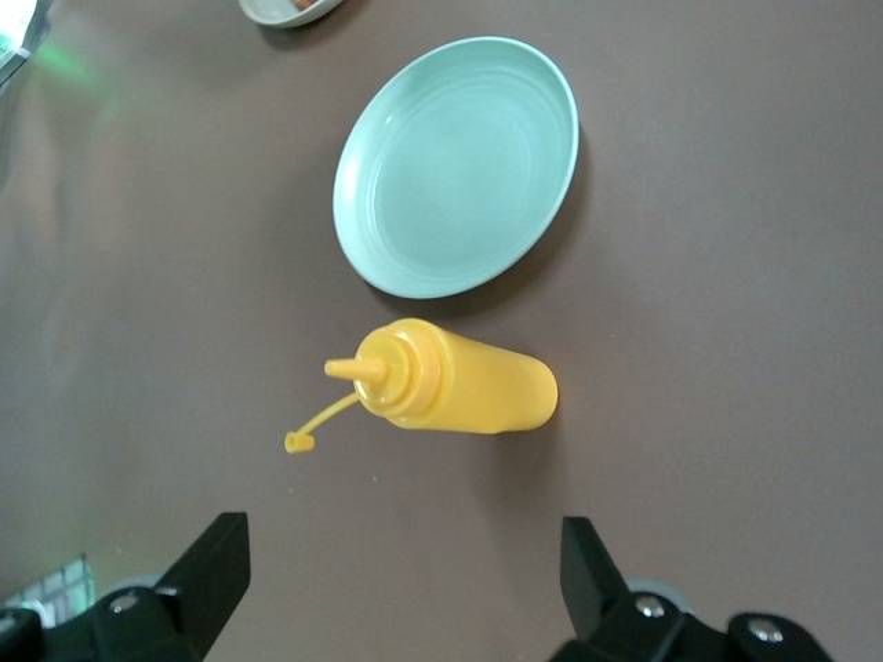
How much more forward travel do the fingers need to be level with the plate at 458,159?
25.8 cm
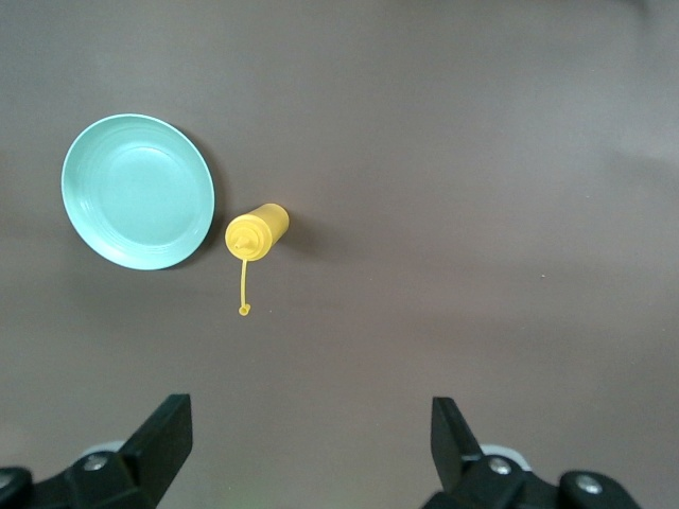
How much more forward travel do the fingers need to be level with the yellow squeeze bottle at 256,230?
25.0 cm
